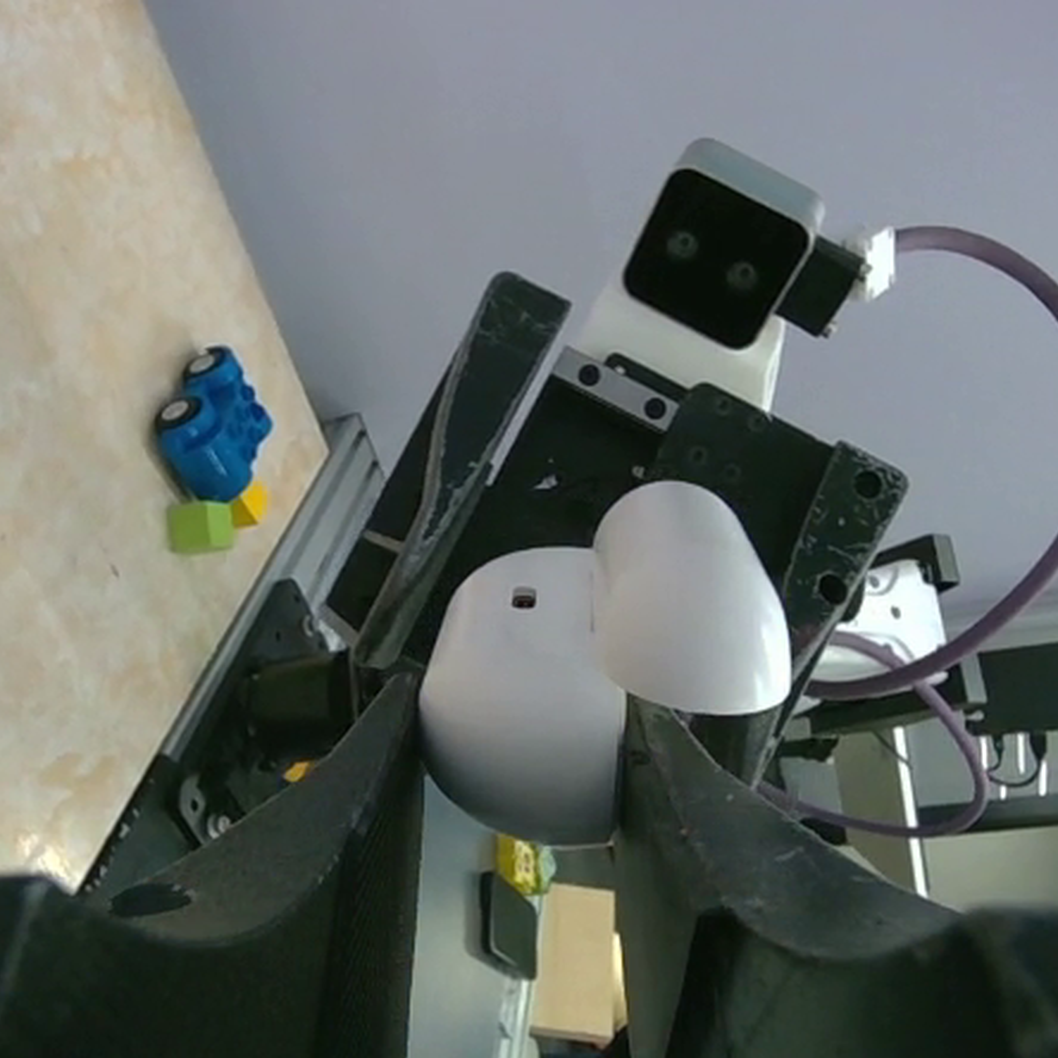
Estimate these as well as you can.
Input: In the real world, how wide is the blue toy? [inches]
Output: 2.4 inches
Input: How far away from the viewer does the blue toy sit? [inches]
Output: I'd say 22.4 inches.
